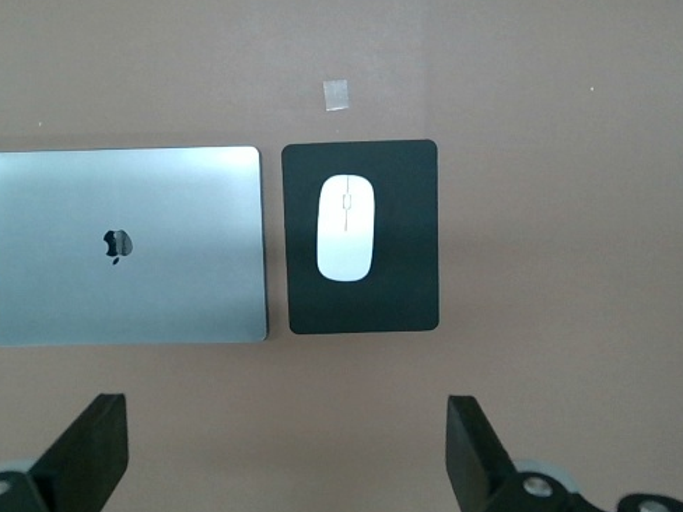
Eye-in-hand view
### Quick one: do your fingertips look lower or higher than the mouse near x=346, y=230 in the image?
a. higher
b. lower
b

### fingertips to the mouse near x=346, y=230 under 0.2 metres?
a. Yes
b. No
b

